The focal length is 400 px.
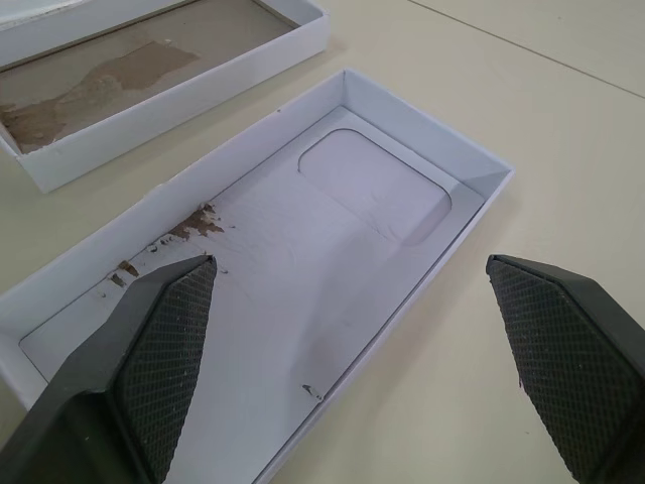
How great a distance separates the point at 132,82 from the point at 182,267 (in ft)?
0.600

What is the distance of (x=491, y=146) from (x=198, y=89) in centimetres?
16.3

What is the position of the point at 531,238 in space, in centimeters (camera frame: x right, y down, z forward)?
(10.3, -0.1, 18.9)

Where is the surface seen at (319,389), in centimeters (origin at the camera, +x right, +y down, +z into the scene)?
(0.1, 5.3, 14.3)

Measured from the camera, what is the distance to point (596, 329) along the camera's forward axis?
6.4 cm

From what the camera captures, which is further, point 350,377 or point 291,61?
point 291,61

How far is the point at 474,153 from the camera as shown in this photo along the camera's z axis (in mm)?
187

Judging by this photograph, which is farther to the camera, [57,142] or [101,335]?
[57,142]

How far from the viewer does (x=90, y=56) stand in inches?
9.08

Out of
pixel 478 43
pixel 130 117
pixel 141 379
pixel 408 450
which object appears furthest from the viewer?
pixel 478 43

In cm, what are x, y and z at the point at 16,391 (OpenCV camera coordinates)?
(-9.4, 4.7, 12.3)

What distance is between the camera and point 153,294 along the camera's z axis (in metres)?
0.073

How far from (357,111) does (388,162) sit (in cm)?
3.9

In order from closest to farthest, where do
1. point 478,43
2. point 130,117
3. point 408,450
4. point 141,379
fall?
point 141,379 < point 408,450 < point 130,117 < point 478,43

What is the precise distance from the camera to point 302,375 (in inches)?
5.74

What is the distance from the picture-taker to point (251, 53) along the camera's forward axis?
8.61 inches

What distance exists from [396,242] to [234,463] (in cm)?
10.9

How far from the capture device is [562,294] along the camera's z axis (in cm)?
7.2

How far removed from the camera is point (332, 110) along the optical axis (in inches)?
8.93

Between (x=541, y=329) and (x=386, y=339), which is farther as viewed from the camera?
(x=386, y=339)

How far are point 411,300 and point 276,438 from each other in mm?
69

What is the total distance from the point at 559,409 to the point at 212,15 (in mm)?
291

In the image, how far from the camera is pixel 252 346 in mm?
151
